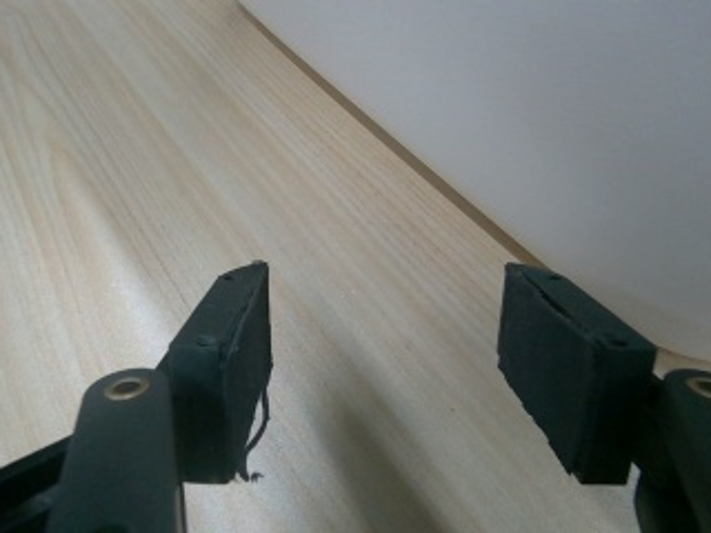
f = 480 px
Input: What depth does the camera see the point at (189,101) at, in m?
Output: ~0.189m.
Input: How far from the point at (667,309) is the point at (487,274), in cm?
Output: ~4.6cm.
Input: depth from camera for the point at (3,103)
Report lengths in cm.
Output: ~20.1cm.
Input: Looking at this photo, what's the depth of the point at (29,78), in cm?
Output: ~20.7cm.
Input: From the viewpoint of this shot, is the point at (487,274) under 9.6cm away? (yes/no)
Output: No.
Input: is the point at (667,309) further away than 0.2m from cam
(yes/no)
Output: No.
